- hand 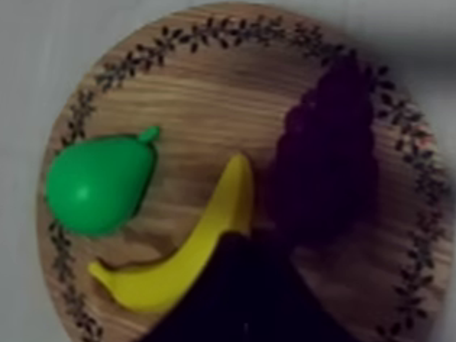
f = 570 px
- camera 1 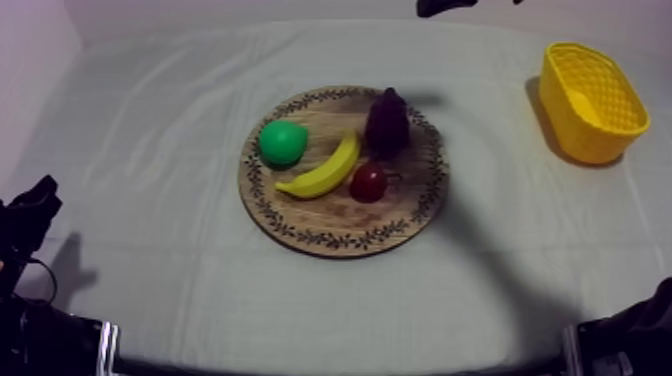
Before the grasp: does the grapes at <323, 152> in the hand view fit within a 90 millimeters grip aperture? Yes
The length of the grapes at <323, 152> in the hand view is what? ~92 millimeters
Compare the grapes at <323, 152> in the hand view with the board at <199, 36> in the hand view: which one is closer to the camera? The grapes
